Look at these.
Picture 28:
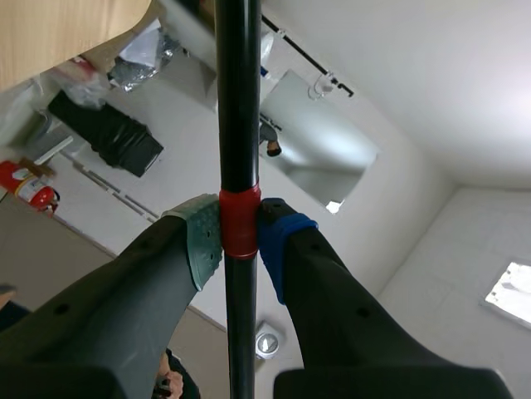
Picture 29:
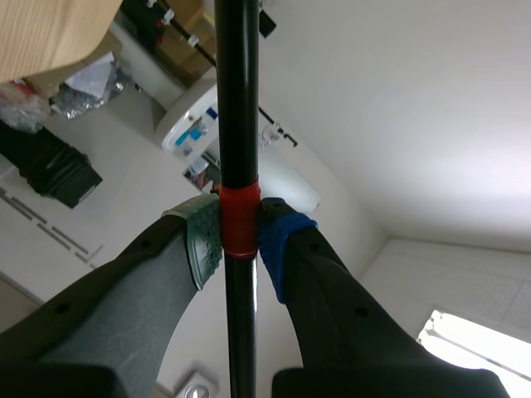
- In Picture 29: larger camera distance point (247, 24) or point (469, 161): Point (469, 161)
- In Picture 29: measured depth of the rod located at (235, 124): 0.10 m
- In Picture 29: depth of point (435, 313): 1.85 m
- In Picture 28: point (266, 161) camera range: 2.34 m
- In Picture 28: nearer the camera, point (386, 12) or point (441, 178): Point (386, 12)
